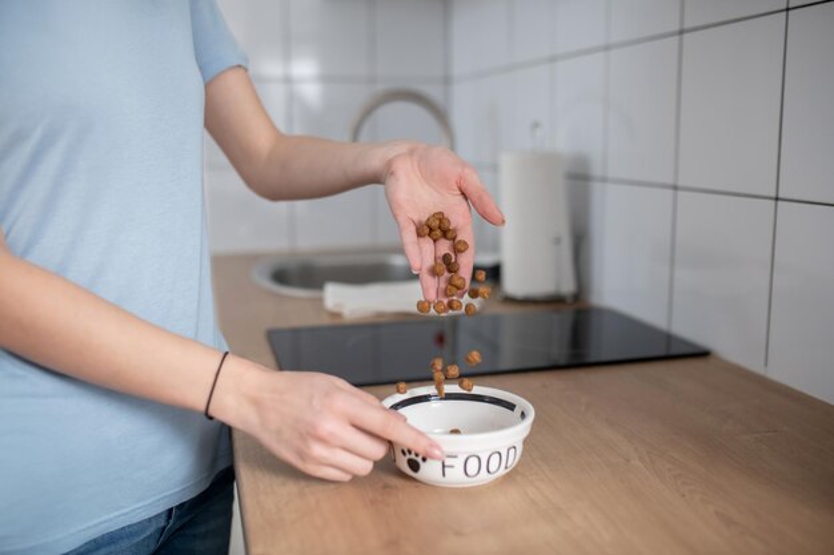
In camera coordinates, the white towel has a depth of 1.86 m.
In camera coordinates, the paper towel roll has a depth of 1.86 m.
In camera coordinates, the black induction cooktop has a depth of 1.69 m.
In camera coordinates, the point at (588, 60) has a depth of 1.86 m.
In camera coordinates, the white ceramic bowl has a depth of 1.18 m.
